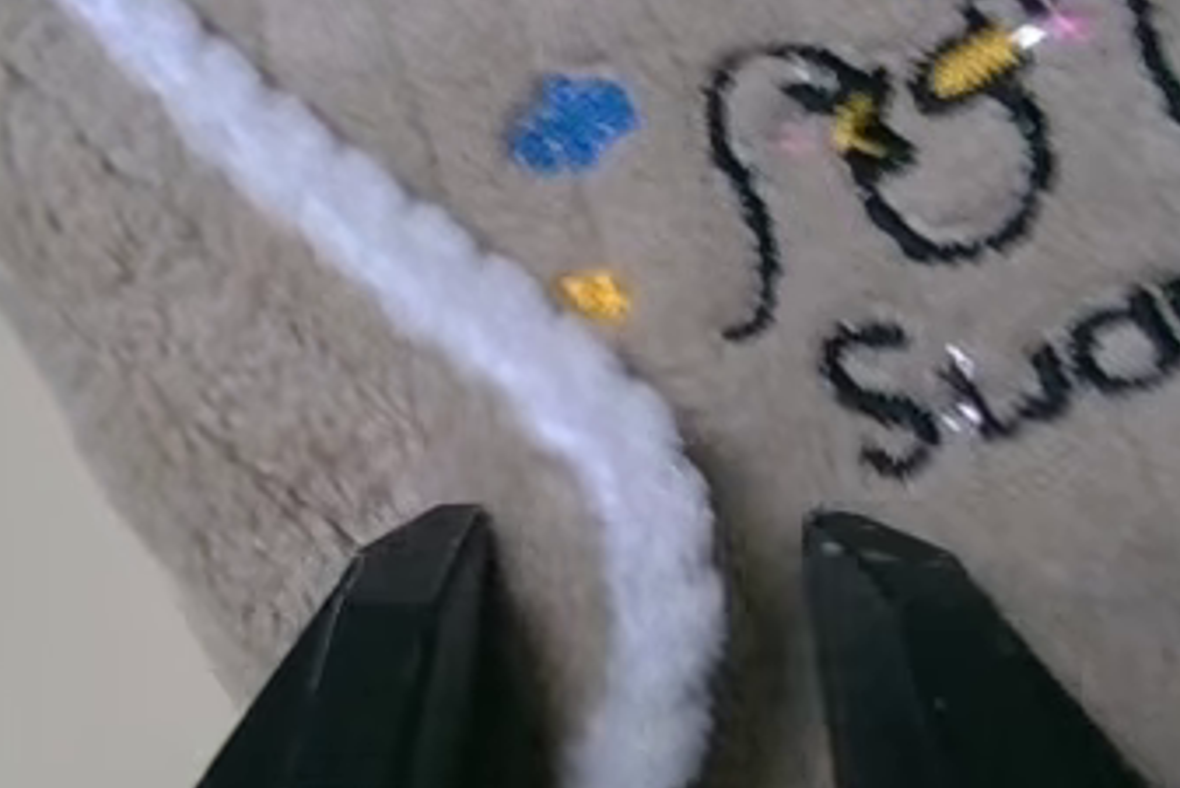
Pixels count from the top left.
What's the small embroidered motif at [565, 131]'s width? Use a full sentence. From the image, the width of the small embroidered motif at [565, 131] is estimated at 11 mm.
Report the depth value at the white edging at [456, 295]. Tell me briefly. The depth of the white edging at [456, 295] is 124 mm.
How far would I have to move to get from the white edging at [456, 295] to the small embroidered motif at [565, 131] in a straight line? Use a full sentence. The straight-line distance between the white edging at [456, 295] and the small embroidered motif at [565, 131] is 18 mm.
